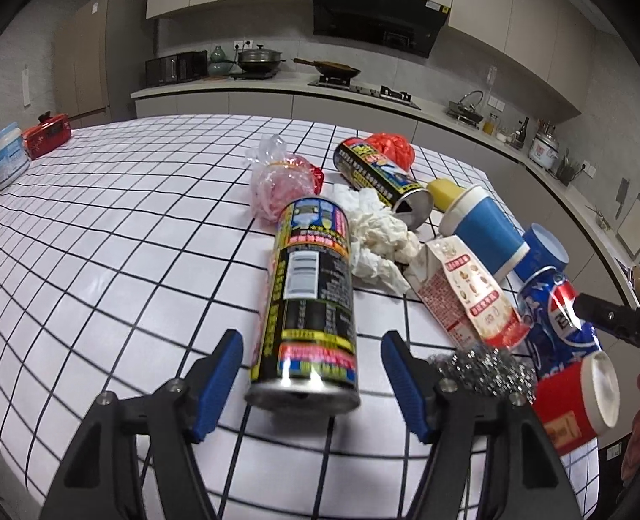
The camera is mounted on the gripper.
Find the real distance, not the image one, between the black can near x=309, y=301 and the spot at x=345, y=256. Roughly 4.4 centimetres
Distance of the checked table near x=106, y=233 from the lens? Roughly 18.6 centimetres
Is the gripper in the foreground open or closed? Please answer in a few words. It is open
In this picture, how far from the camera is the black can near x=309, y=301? Roughly 11.2 centimetres
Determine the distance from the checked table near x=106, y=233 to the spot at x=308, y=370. Roughly 23.5 centimetres
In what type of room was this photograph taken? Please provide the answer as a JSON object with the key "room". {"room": "kitchen"}
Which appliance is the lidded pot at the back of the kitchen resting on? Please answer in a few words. A stove burner
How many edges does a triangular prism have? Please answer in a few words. Nine edges
